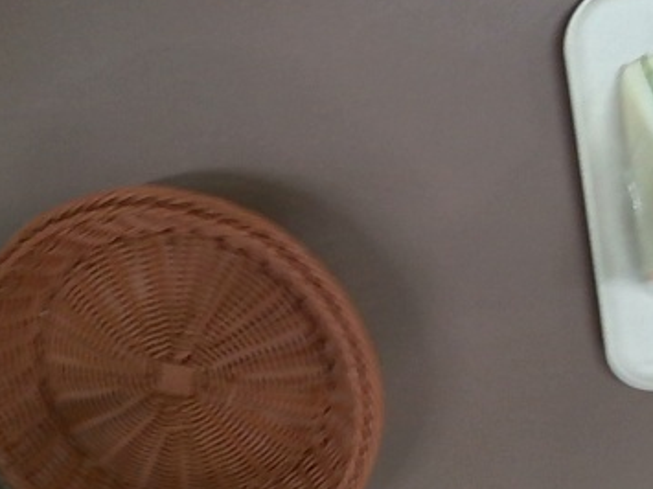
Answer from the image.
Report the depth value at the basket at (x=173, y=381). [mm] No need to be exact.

~514 millimeters

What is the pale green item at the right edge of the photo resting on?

It is resting on a white tray with rounded corners.

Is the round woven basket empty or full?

Empty

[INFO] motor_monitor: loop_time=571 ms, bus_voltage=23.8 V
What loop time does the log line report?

The log line reports a loop time of 571 ms.

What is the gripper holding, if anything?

Nothing that can be seen

